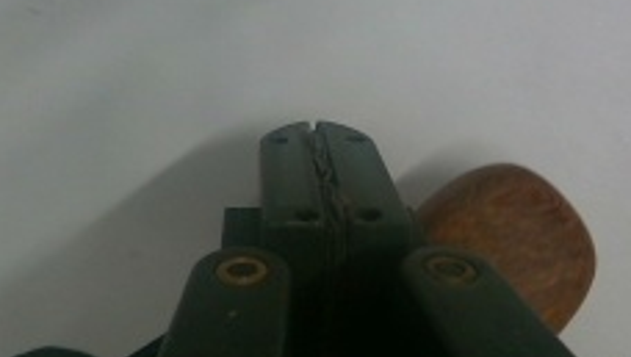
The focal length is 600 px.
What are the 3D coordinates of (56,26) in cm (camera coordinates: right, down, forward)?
(-4.9, -2.9, 10.7)

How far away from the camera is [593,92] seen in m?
0.127

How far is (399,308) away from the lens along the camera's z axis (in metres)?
0.072

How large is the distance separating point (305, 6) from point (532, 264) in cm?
6.3

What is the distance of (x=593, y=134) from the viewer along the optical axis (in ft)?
0.414

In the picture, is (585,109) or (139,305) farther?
(585,109)

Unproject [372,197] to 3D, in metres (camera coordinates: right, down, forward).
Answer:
(0.007, 0.002, 0.080)

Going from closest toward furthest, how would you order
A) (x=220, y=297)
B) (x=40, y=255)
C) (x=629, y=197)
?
(x=220, y=297) → (x=40, y=255) → (x=629, y=197)

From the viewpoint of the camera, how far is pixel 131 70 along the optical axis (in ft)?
0.358

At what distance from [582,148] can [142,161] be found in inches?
3.41

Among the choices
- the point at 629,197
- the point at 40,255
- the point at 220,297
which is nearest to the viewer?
the point at 220,297

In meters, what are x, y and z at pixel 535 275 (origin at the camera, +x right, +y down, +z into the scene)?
(0.031, 0.014, 0.091)

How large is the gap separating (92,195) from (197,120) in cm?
2.4

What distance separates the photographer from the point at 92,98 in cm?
10.7

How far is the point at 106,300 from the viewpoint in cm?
10.4

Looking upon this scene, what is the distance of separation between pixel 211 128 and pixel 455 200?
0.150 feet

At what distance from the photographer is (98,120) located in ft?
0.351

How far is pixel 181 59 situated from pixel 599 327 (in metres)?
0.095

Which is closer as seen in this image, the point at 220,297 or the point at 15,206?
the point at 220,297

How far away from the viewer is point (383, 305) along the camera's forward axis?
7.7 centimetres

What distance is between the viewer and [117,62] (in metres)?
0.109

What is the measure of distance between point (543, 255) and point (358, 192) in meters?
0.031
